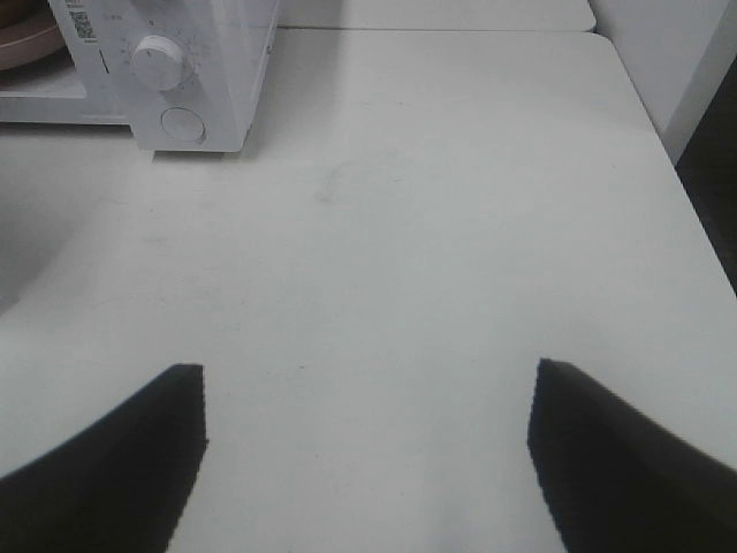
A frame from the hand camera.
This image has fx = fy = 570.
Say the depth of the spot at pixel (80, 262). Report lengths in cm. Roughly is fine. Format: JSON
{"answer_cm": 45}

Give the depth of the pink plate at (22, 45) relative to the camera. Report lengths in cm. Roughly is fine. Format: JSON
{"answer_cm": 51}

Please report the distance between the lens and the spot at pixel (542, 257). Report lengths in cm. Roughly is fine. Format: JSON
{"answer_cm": 46}

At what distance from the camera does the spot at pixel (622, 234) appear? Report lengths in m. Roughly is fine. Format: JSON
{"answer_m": 0.48}

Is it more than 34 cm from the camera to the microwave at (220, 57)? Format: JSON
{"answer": true}

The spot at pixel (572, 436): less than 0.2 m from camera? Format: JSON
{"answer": true}

